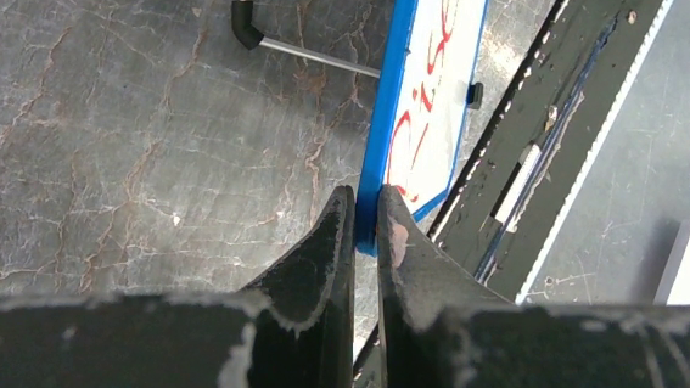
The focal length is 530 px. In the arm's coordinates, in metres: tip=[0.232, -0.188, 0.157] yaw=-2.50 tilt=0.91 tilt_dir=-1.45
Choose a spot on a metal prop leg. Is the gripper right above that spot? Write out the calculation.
Metal prop leg: pixel (248, 33)
Spot straight below the gripper: (214, 137)
Offset right in the image ~ 0.020 m
Offset up in the image ~ 0.054 m
Image right, in the arm's axes = (cos(yaw), sin(yaw)) = (cos(-2.50), sin(-2.50)) = (-0.801, -0.598)
Image up, in the arm's axes = (-sin(yaw), cos(yaw)) = (0.598, -0.801)
Move = offset right * image right + offset up * image up = 0.020 * (-0.801, -0.598) + 0.054 * (0.598, -0.801) = (0.016, -0.055) m
Goal = tip + move = (0.232, -0.188) + (0.016, -0.055) = (0.248, -0.243) m
Distance to move = sqrt(0.016**2 + (-0.055)**2) = 0.057 m
Lined up (within 0.02 m)? 0.057 >= 0.02, so no
